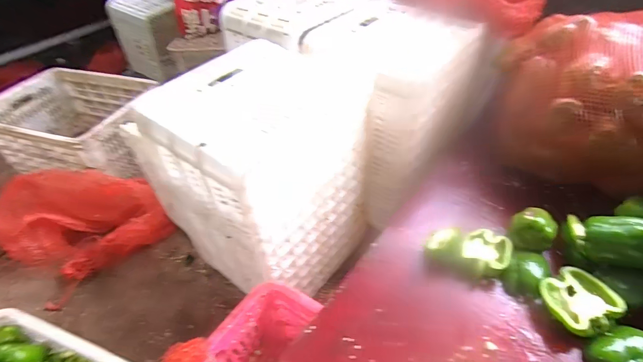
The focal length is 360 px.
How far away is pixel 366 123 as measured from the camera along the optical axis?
75.9cm

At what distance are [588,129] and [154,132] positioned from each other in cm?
72.6

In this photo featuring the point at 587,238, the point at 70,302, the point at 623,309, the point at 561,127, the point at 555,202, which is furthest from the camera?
the point at 70,302

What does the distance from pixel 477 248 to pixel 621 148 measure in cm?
27.9

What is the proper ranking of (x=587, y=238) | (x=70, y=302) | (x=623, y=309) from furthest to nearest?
(x=70, y=302)
(x=587, y=238)
(x=623, y=309)

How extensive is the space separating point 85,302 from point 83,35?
5.654ft

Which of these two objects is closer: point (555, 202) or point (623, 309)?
point (623, 309)

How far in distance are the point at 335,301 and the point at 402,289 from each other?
113 millimetres

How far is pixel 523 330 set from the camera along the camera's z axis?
528mm

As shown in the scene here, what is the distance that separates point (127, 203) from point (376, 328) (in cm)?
88.9

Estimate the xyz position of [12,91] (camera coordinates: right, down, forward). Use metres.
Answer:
(-1.106, -0.318, 1.281)

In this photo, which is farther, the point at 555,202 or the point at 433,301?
the point at 555,202

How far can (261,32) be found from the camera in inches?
34.25

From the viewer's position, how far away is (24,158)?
1.213m

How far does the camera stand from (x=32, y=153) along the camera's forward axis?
3.759 ft

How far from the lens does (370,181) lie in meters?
0.867

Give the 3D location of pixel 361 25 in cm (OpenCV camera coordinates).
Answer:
(9.3, -35.4, 81.9)

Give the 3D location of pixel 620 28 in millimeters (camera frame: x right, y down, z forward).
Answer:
(517, -264, 619)

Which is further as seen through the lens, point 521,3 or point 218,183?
point 521,3

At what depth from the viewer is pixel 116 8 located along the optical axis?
147.1cm

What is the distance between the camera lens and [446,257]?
0.595m

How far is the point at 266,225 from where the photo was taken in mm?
616

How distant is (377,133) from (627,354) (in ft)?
1.761
